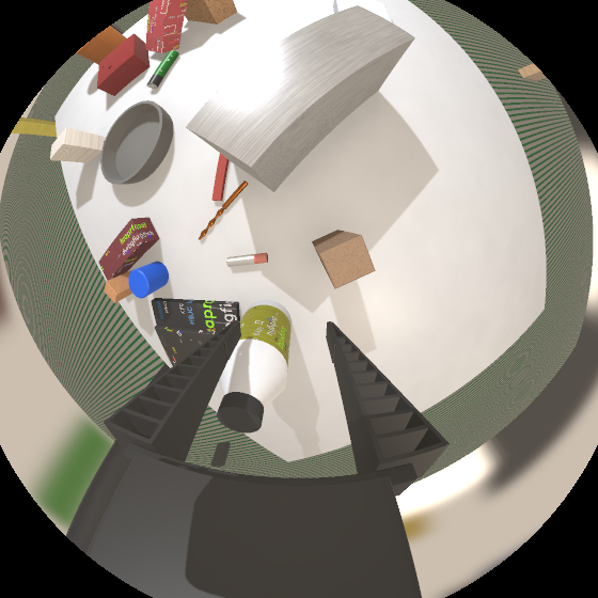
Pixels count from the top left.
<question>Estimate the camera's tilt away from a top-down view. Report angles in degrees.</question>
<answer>21</answer>
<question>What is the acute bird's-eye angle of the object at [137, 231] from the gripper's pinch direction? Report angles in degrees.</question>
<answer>28</answer>
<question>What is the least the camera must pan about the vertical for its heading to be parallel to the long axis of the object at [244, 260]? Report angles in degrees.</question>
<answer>84</answer>
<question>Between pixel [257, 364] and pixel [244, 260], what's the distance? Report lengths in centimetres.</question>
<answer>11</answer>
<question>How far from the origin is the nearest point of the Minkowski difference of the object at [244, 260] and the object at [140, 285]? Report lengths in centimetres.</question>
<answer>9</answer>
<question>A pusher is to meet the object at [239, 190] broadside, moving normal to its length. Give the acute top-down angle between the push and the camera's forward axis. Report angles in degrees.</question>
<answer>45</answer>
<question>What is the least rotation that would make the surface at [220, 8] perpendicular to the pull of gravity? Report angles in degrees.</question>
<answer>90</answer>
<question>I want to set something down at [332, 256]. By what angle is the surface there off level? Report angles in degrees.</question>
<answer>1</answer>
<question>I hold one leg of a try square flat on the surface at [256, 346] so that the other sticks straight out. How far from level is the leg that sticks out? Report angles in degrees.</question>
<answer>2</answer>
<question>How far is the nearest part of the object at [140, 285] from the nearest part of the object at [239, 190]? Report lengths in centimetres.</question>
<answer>6</answer>
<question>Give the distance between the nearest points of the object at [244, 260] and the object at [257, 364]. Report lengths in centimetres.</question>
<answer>4</answer>
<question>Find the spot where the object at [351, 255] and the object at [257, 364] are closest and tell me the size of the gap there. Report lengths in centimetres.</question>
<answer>7</answer>
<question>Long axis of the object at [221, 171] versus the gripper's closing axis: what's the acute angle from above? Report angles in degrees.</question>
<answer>81</answer>
